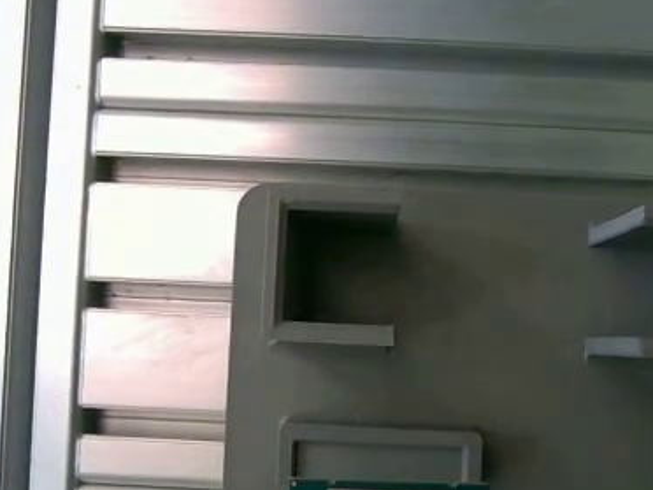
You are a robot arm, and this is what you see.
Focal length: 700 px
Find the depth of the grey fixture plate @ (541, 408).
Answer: Roughly 205 mm
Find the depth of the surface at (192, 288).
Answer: Roughly 223 mm
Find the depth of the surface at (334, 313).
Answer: Roughly 210 mm
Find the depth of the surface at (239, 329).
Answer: Roughly 211 mm
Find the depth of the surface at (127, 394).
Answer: Roughly 217 mm
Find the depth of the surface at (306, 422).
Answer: Roughly 201 mm
